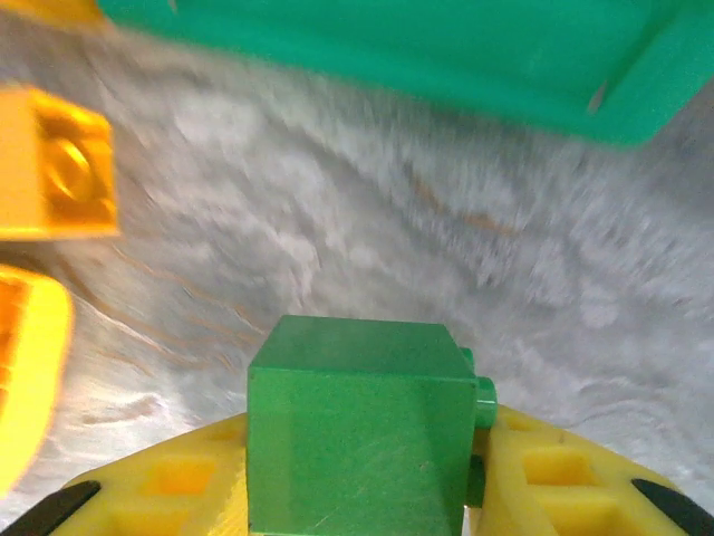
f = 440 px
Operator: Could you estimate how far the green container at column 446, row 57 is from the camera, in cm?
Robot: 8.8
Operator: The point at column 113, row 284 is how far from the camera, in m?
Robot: 0.128
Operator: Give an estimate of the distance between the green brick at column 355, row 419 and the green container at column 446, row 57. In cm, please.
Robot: 7.2
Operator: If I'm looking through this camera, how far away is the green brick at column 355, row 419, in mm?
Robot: 72
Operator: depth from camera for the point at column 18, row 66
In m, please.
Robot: 0.120
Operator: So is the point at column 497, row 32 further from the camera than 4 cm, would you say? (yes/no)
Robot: yes
